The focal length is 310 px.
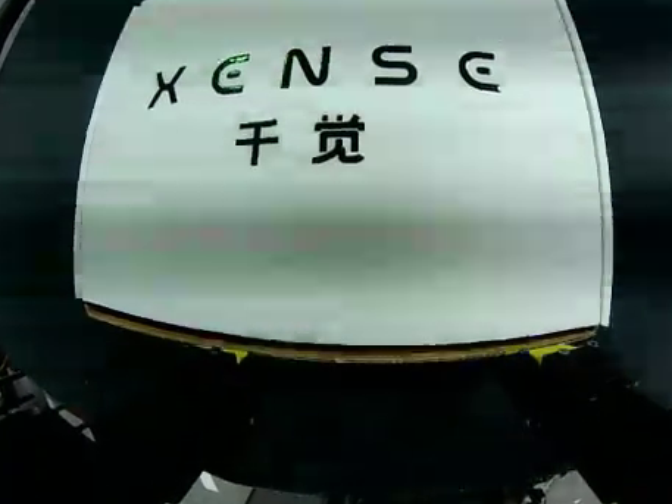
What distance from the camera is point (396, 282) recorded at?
0.08 meters

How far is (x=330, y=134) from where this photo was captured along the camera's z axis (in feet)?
0.28

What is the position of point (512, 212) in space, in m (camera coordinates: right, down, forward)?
(0.050, -0.011, 0.079)

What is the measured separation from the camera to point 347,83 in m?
0.08

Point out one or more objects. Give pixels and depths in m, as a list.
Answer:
- box lid (346, 228): 0.084 m

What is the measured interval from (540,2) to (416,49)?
2.45 inches

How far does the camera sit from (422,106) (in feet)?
0.27

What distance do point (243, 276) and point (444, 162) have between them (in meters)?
0.07

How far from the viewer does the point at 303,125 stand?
85 millimetres

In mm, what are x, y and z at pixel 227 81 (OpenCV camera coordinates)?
(-39, -55, 88)

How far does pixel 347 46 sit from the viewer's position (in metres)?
0.08

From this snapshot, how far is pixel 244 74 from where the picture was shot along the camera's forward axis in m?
0.09

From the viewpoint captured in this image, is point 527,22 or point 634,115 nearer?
point 527,22

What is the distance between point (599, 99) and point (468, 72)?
9.5 centimetres

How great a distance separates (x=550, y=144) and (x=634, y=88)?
117 millimetres

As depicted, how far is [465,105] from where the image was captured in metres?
0.08
